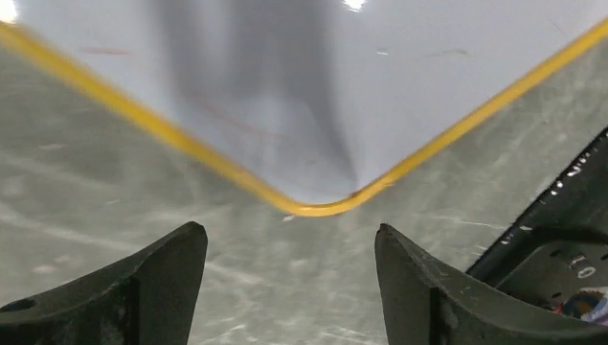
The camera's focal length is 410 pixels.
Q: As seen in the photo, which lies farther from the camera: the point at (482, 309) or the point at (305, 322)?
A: the point at (305, 322)
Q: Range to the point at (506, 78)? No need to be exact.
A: 14cm
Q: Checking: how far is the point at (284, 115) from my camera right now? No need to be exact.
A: 14cm
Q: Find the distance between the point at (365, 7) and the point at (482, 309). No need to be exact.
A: 8cm
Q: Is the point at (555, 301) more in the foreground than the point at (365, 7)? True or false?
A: false
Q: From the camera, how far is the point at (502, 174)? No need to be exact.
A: 18cm
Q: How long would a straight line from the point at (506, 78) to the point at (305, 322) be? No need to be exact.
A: 17cm
